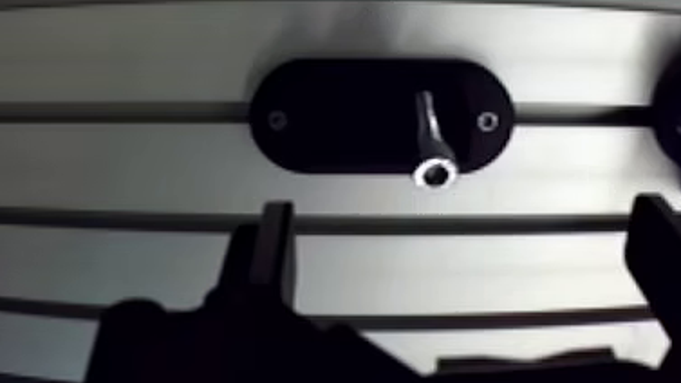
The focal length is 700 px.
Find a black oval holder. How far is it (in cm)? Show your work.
Pixel: (322, 118)
Opposite edges: (248, 122), (513, 122)
Size in the image = 513 - 248 = 265 px
Physical size ≈ 10.4 cm
Distance = focal length · physical size / size in the image = 700 · 10.4 / 265 = 27.5 cm
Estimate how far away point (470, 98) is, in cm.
26.6
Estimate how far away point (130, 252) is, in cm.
30.0
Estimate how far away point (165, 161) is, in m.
0.287
